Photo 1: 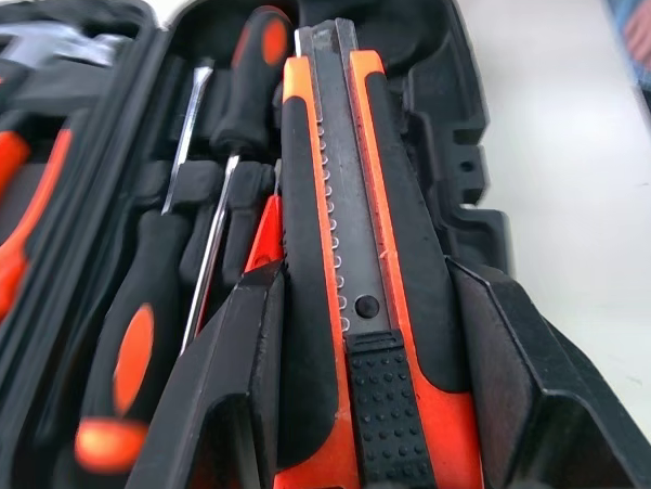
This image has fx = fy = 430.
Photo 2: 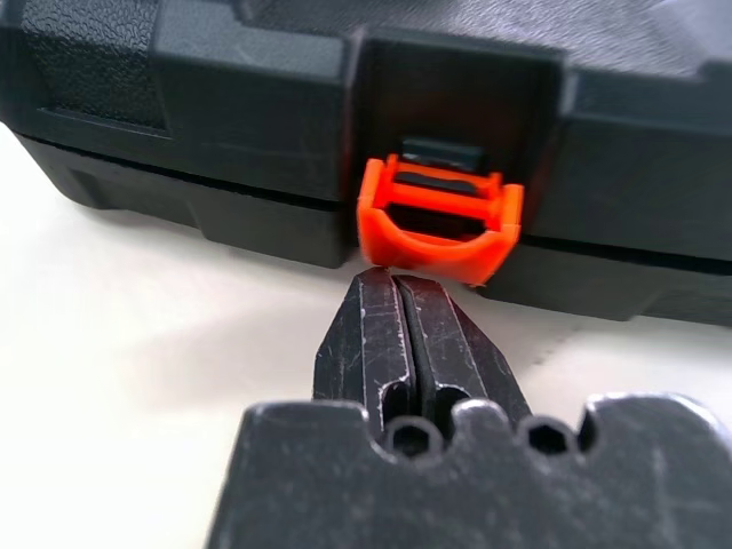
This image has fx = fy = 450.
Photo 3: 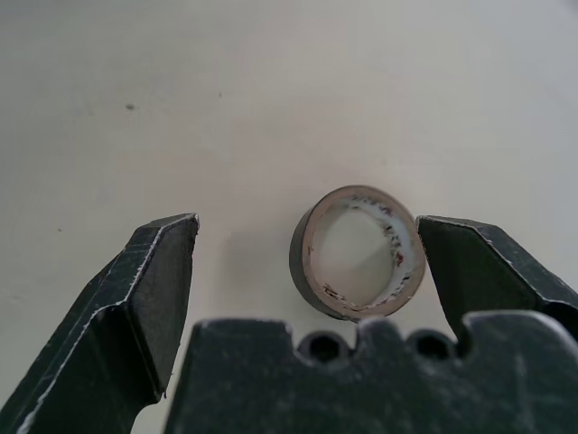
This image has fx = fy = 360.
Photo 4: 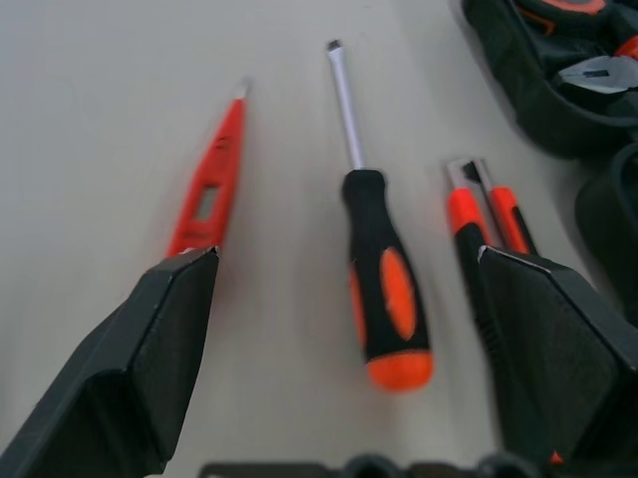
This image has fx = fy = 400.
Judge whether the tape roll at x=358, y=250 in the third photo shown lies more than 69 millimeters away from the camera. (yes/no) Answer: yes
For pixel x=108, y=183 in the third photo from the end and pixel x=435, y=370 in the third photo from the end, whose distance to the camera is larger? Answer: pixel x=108, y=183 in the third photo from the end
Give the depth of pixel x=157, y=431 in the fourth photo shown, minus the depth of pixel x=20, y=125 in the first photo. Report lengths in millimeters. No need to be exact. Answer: -134 millimeters
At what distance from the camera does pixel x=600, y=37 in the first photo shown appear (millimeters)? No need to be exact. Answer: 215 millimeters
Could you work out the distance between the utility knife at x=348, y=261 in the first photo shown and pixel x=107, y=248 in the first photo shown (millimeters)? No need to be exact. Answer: 106 millimeters
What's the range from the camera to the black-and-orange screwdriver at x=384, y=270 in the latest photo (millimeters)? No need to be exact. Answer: 143 millimeters
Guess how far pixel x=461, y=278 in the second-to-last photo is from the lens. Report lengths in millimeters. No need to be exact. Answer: 82 millimeters
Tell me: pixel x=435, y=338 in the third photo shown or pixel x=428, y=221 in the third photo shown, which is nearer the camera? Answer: pixel x=435, y=338 in the third photo shown
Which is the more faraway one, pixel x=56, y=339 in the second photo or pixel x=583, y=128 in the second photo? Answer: pixel x=56, y=339 in the second photo
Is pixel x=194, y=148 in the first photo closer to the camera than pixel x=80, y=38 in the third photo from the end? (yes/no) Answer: no
